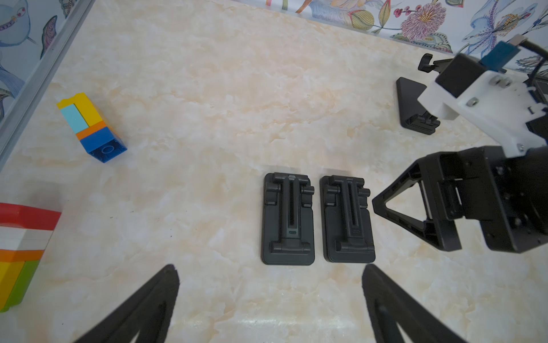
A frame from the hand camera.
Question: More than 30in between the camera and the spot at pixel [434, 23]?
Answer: no

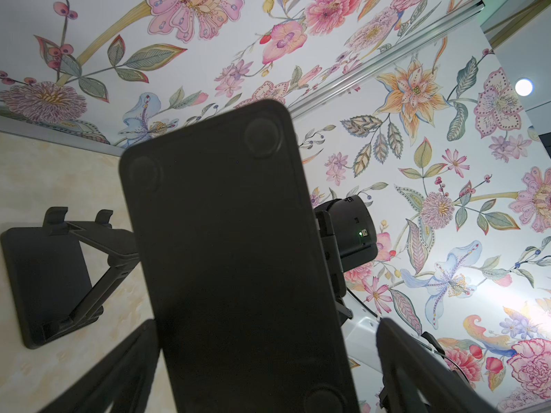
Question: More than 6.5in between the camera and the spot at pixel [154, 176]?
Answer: no

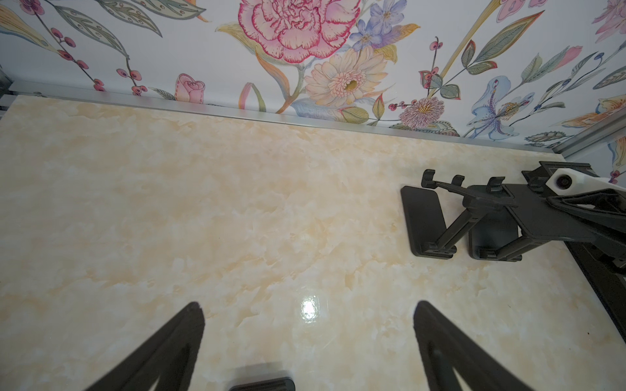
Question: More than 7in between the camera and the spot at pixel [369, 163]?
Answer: yes

